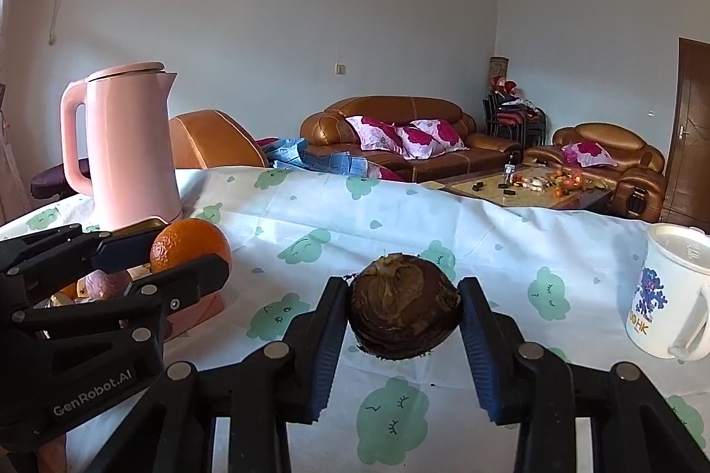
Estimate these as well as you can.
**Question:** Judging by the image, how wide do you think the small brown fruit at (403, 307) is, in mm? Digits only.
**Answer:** 37

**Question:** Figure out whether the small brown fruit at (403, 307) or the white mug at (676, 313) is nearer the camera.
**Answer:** small brown fruit

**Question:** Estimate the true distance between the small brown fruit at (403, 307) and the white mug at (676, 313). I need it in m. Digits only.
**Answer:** 0.24

